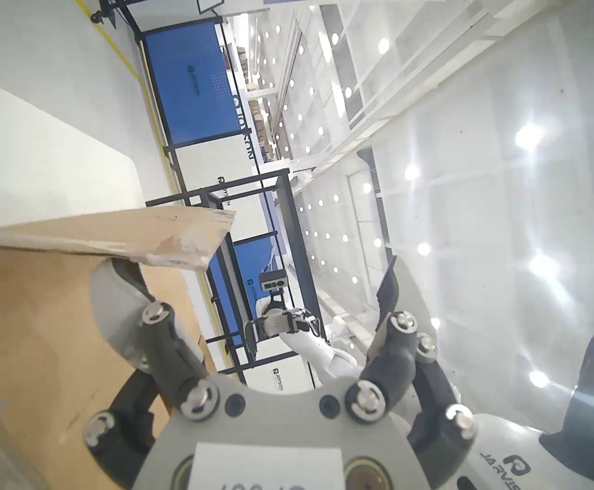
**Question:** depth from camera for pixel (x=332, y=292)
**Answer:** 6699mm

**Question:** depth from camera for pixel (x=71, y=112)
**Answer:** 1285mm

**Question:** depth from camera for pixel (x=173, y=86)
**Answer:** 2727mm

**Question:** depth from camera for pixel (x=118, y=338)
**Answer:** 80mm

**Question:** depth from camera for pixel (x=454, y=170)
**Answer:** 4002mm

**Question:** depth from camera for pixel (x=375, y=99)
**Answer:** 4160mm

